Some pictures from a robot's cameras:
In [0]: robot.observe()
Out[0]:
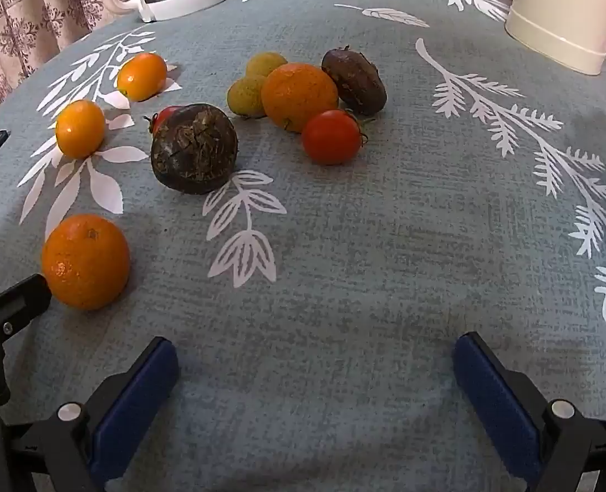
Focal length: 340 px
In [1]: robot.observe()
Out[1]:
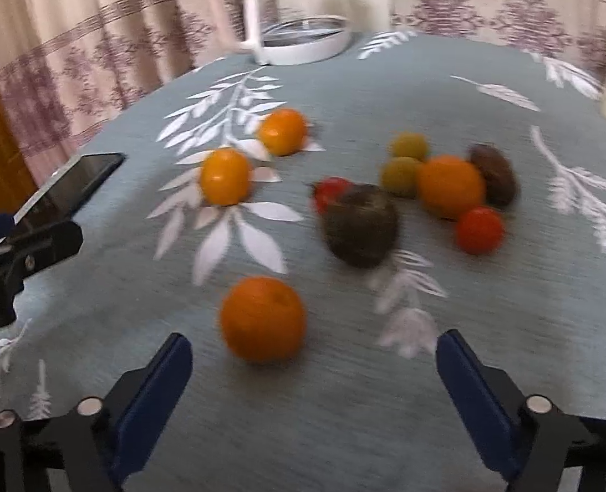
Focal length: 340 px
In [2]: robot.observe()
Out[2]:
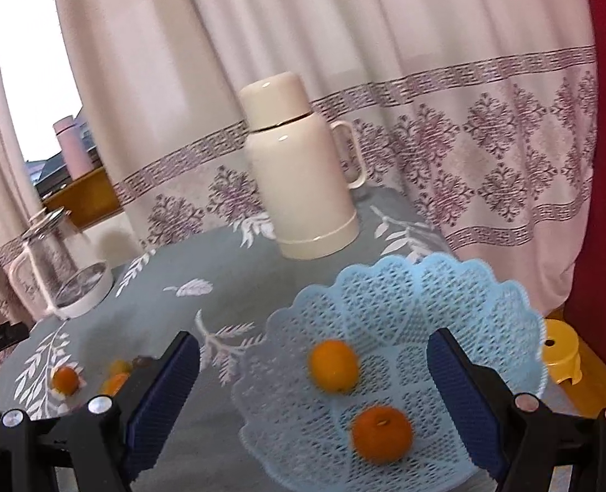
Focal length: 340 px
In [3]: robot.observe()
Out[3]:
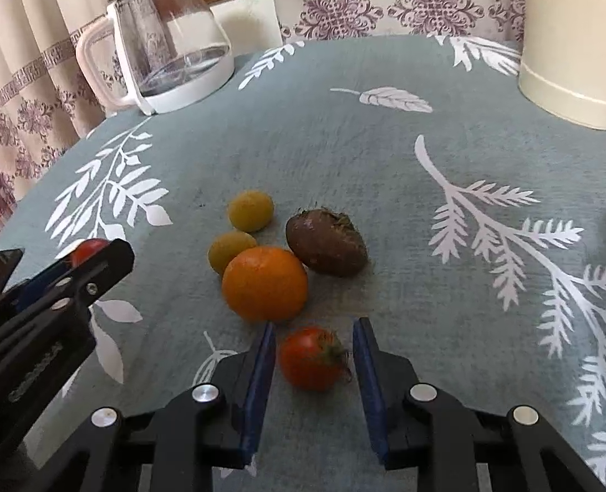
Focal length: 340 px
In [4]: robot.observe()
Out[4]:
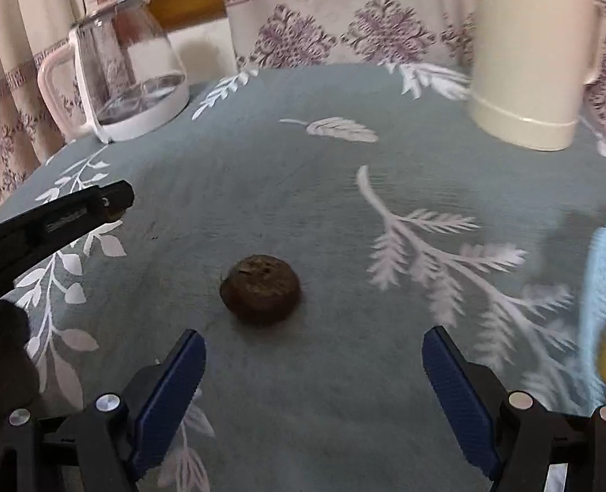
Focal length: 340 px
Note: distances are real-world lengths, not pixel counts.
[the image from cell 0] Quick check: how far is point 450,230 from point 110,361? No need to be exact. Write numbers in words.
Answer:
fifteen centimetres
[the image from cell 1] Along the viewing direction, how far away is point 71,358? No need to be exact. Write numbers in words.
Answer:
sixteen centimetres
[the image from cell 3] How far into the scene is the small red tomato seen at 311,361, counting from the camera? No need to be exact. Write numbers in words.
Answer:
twelve centimetres
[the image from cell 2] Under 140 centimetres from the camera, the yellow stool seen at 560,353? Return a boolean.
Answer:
true
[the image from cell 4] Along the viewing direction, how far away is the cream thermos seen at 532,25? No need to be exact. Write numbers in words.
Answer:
nineteen centimetres
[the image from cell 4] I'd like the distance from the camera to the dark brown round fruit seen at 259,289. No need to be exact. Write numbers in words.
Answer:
seventeen centimetres
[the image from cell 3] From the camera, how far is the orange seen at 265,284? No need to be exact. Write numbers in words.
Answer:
fifteen centimetres
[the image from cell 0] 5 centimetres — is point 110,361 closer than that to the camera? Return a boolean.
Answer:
false
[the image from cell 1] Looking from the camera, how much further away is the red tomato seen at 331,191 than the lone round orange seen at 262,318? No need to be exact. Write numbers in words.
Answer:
six centimetres
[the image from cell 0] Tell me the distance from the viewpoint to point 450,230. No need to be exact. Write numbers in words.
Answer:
thirteen centimetres
